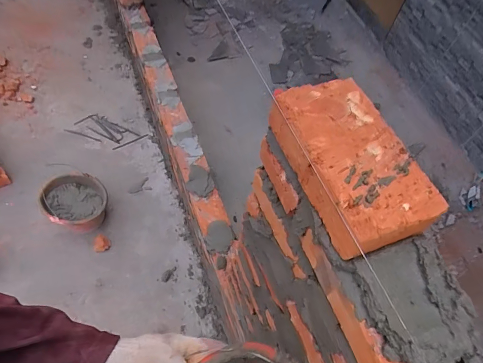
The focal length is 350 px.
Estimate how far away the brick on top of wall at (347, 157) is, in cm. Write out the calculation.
Opposite edges: (308, 85), (393, 244)
Physical size ≈ 19.2 cm
Size in pixels = √((393 - 308)² + (244 - 85)²) = 180 px
Distance = focal length × physical size / size in pixels = 350 × 19.2 / 180 = 37.3 cm
